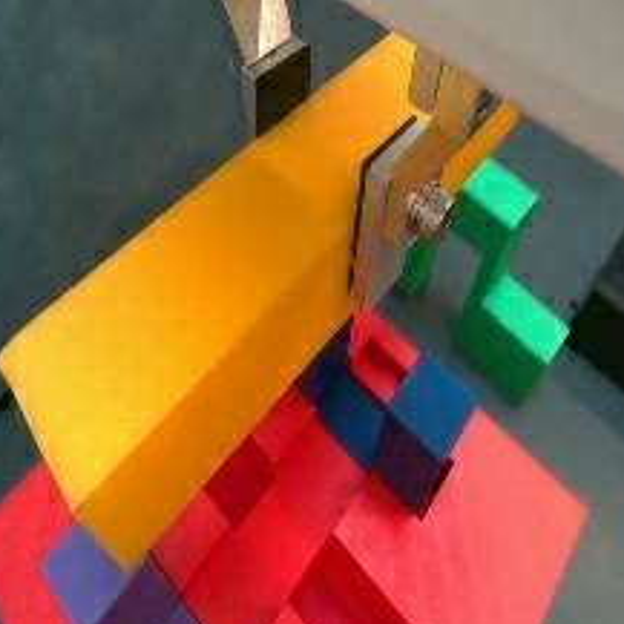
Given the spot at 616,352 and the spot at 133,343, return the one farther from the camera.
the spot at 616,352
At what distance from the camera does the spot at 317,191 appear? I need it in inches.
4.9 inches
How far is the spot at 237,475 away from the spot at 450,136? I need it in inches.
8.8 inches
Is the spot at 237,475 or the spot at 521,565 the nearer one?
the spot at 521,565
Please report the distance between the lens and the spot at 450,136. I need it in inches.
4.1 inches
How far away does the spot at 205,93 sit from the point where this was shot? I need it in inches.
15.2 inches
Please estimate how far the spot at 317,191 lies from the spot at 205,93. I need it in inches.
11.9 inches
